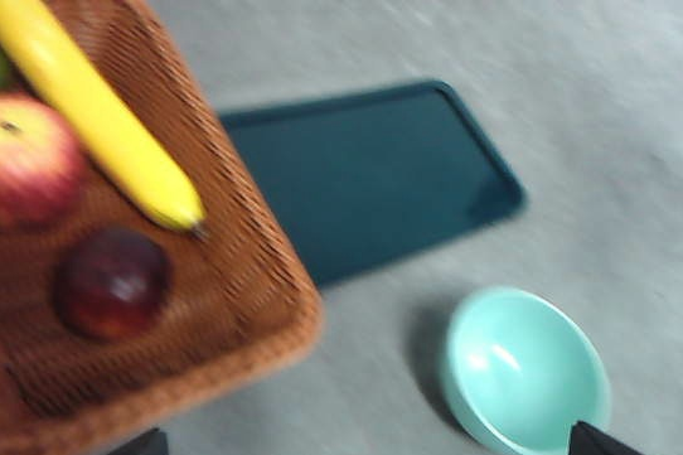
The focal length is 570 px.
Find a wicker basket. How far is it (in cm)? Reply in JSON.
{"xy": [255, 270], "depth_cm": 36.3}
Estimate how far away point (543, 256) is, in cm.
52.7
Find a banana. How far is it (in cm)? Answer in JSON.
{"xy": [91, 106], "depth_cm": 35.4}
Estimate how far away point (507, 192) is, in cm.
54.1
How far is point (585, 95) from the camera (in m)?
0.68
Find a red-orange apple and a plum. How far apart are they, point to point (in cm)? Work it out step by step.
Red-orange apple: pixel (13, 156), depth ≈ 30.0 cm
Plum: pixel (114, 284), depth ≈ 29.8 cm
Offset across the image ≈ 8.5 cm
Depth offset = 30.0 - 29.8 = 0.2 cm
Distance = √(offset across the image² + depth offset²) = √(8.5² + 0.2²) = 8.5 cm
